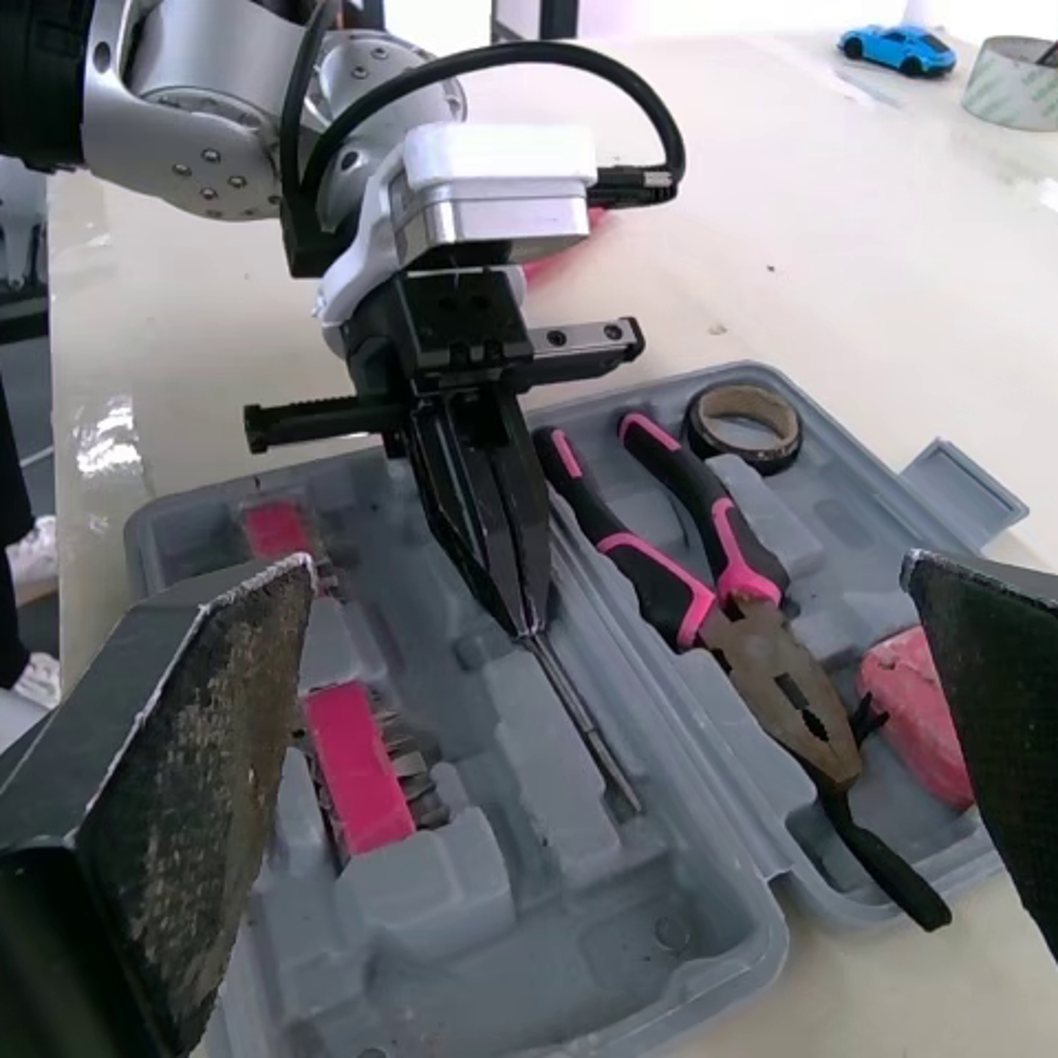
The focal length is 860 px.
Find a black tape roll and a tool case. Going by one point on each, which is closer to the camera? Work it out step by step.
Black tape roll: pixel (750, 402), depth ≈ 33.1 cm
Tool case: pixel (549, 924), depth ≈ 19.6 cm
Compare the depths: 19.6 < 33.1
Closer to the camera: tool case
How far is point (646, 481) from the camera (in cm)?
29.7
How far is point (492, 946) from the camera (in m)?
0.192
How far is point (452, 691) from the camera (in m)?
0.240
